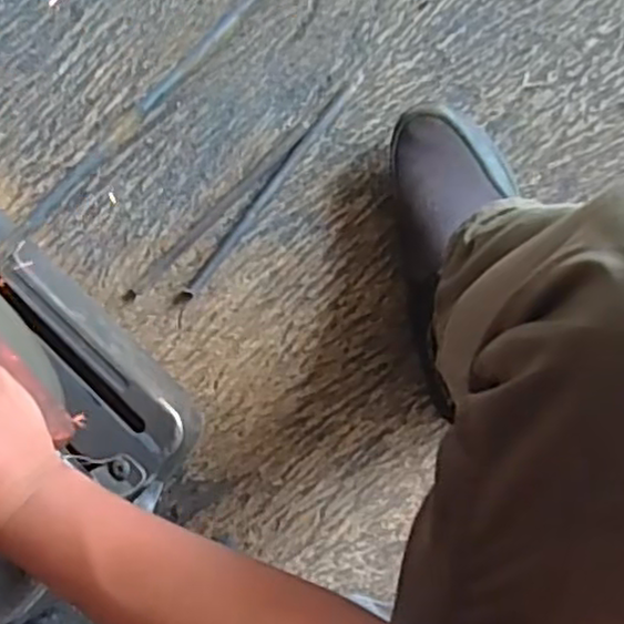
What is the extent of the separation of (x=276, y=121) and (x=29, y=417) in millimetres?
425

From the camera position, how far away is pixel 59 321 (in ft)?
2.169

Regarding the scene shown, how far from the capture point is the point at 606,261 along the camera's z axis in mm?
235

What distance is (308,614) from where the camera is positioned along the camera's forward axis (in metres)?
0.295

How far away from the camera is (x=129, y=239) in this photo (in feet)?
2.395

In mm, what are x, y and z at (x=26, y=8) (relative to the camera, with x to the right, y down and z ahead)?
(-290, -308, 754)

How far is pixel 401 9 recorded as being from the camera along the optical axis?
2.383 feet

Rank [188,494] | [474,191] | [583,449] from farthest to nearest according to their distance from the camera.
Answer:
[188,494]
[474,191]
[583,449]

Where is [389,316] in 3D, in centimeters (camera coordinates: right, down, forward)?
(6.9, 0.4, 71.1)

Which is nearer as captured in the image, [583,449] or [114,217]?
[583,449]

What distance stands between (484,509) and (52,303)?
0.487m

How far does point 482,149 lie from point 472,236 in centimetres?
19.4

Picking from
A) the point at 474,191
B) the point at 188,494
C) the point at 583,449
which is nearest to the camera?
the point at 583,449

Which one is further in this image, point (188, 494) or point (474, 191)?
point (188, 494)

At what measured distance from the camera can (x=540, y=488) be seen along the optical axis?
0.249m

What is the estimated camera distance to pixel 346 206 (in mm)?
720

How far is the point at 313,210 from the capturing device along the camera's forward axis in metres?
0.720

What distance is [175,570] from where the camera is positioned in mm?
324

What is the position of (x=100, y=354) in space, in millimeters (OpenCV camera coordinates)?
(-185, 37, 657)

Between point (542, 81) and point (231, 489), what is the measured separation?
1.526 feet

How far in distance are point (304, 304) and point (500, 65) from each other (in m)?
0.279

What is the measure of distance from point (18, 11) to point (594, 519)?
29.22 inches
